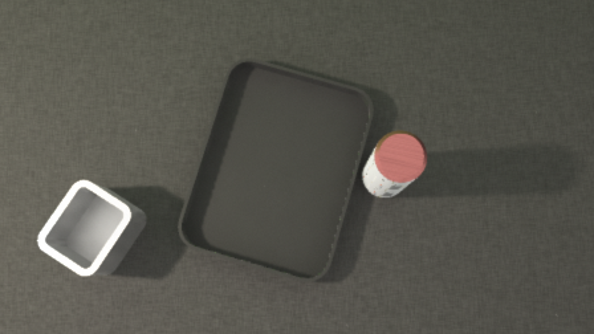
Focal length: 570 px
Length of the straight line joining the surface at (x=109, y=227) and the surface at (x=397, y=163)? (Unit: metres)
0.355
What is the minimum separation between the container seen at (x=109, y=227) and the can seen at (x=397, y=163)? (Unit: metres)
0.267
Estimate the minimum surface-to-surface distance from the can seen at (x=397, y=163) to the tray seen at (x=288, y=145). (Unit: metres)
0.007
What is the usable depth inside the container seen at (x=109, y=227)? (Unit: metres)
0.055
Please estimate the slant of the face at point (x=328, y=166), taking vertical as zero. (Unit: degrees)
90
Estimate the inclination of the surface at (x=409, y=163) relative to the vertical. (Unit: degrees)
90
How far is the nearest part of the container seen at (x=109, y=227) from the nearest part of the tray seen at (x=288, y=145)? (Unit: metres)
0.044
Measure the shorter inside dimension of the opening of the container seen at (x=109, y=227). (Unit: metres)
0.061
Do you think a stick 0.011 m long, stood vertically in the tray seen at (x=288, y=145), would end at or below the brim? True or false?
true
